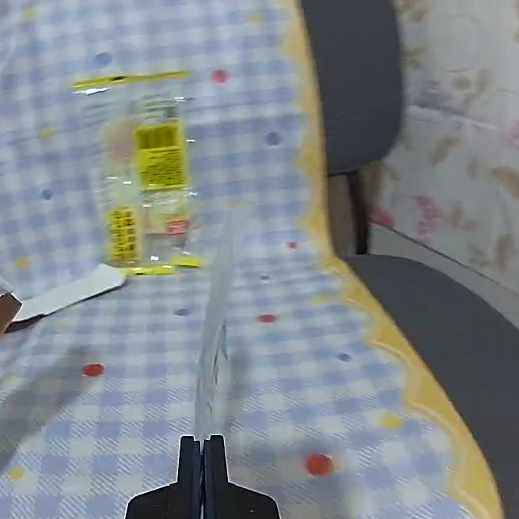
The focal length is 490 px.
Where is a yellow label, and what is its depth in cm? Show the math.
Position in the image: (160, 145)
Edges: (135, 158), (184, 153)
Apparent span = √((184 − 135)² + (158 − 153)²) = 49 px
Real span ≈ 5.0 cm
Depth = focal length × real span ÷ apparent span = 490 × 5.0 ÷ 49 = 50.0 cm
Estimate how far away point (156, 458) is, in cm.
27.9
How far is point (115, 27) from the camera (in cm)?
42.2
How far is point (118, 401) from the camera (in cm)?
32.5
